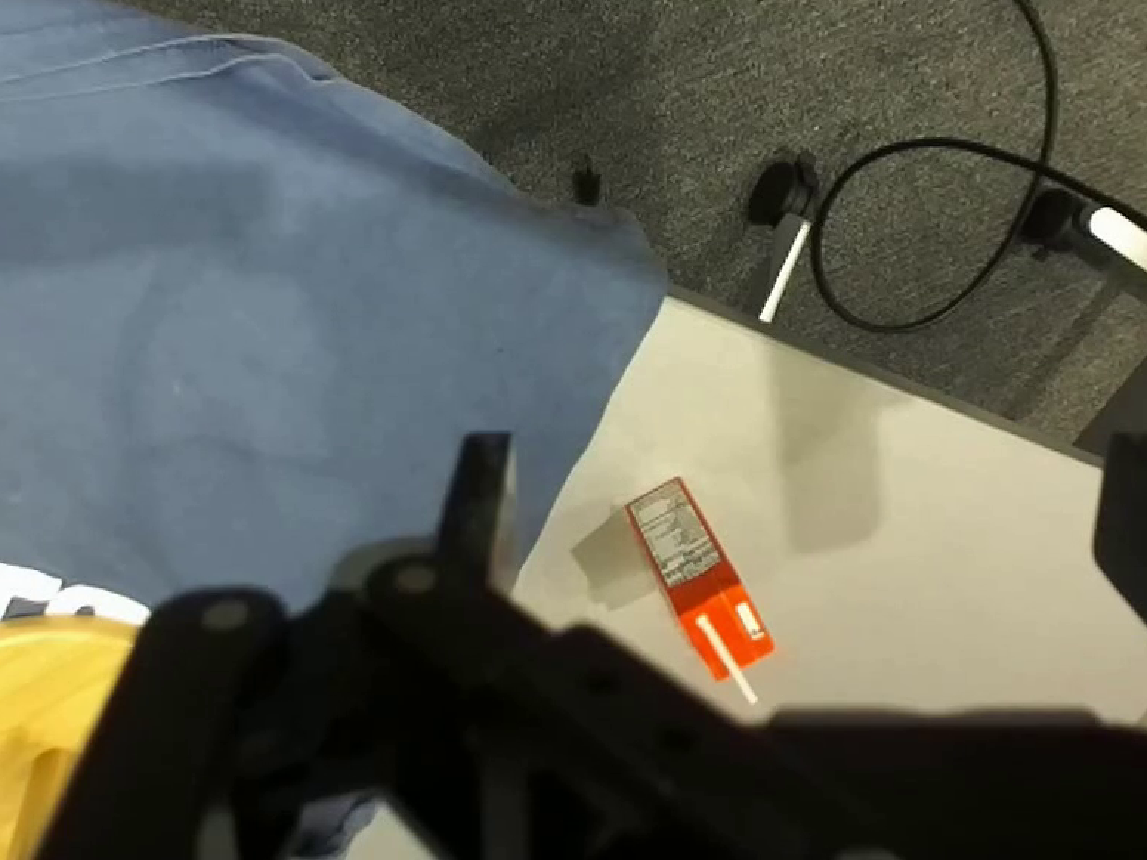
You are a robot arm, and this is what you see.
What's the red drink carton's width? Approximately 1.3 inches.
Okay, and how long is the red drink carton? Approximately 3.8 inches.
